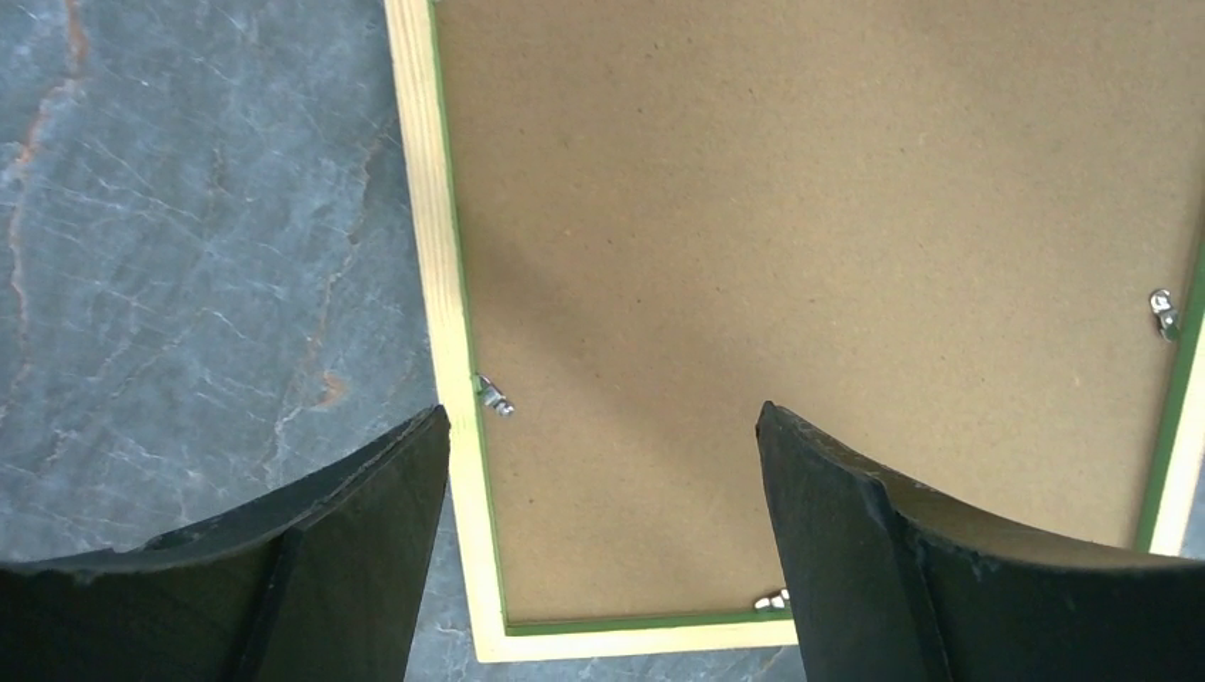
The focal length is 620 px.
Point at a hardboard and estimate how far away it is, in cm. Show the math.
Position in the image: (830, 206)
Opposite edges: (471, 311), (1148, 311)
Span in the image = 1148 − 471 = 677 px
Actual span ≈ 29.3 cm
Distance = focal length × actual span ÷ span in the image = 620 × 29.3 ÷ 677 = 26.8 cm
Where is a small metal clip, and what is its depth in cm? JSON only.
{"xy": [490, 394], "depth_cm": 26.8}
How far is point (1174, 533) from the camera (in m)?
0.288
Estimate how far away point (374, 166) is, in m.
0.248
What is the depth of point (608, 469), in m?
0.282
